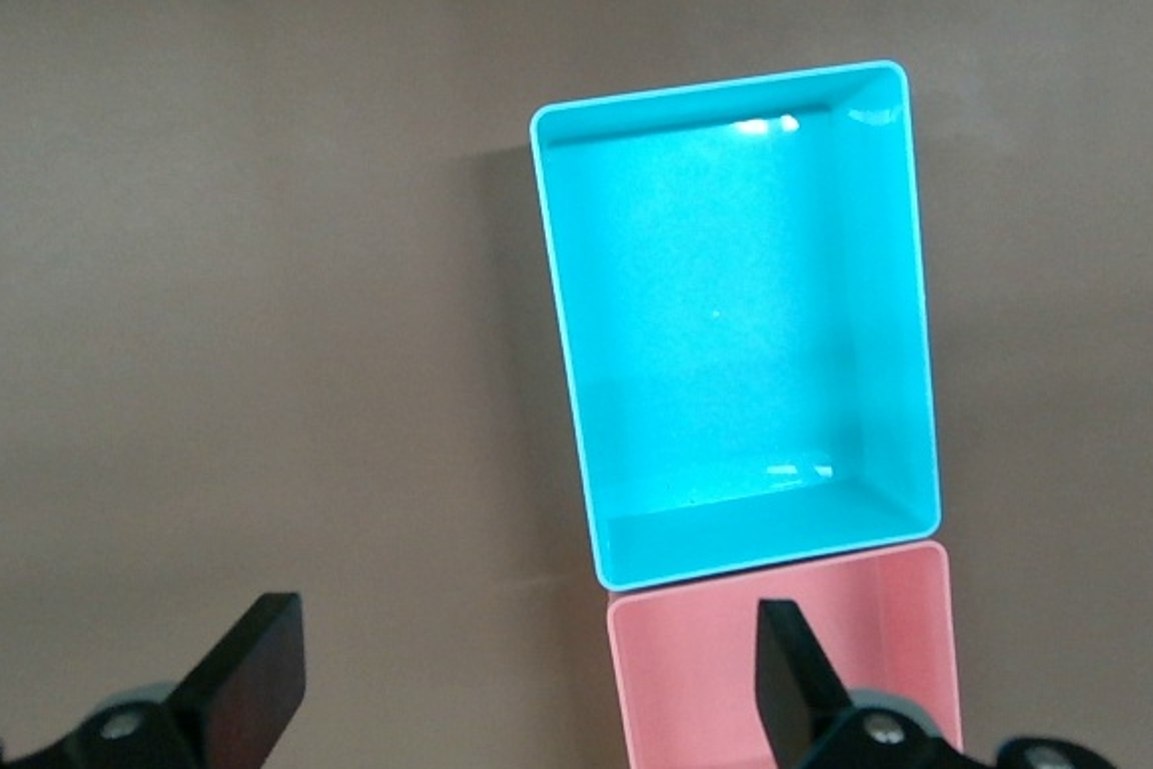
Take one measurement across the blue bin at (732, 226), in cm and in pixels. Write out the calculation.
True size ≈ 25.7 cm
Edges: (564, 351), (924, 299)
Size in the image = √((924 − 564)² + (351 − 299)²) = 364 px
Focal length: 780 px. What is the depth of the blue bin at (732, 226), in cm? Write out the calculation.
Depth = focal length × true size / size in the image = 780 × 25.7 / 364 = 55.1 cm
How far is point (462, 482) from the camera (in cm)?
60.0
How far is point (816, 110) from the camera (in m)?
0.58
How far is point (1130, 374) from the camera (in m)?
0.63
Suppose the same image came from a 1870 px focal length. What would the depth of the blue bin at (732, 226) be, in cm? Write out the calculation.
Depth = focal length × true size / size in the image = 1870 × 25.7 / 364 = 132.0 cm
